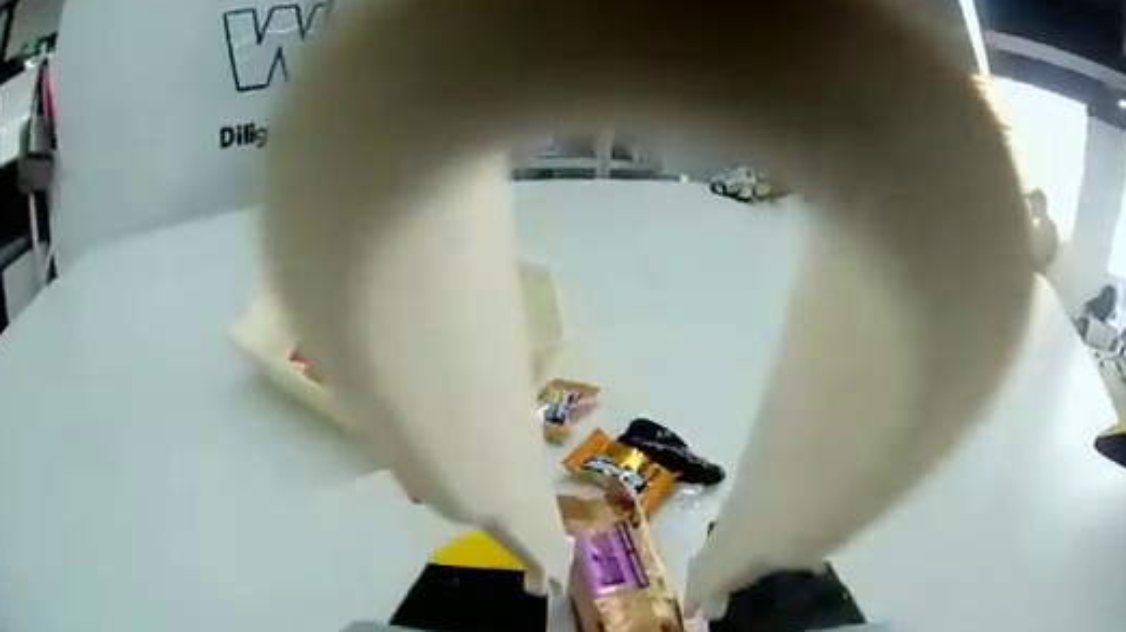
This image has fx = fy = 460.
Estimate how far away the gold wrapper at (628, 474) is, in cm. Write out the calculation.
True size ≈ 4.2 cm
Edges: (578, 447), (667, 496)
Size in the image = √((667 − 578)² + (496 − 447)²) = 102 px
Depth = focal length × true size ÷ size in the image = 460 × 4.2 ÷ 102 = 18.9 cm
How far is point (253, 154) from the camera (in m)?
1.576
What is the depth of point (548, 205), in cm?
72.4
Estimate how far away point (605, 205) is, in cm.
76.4
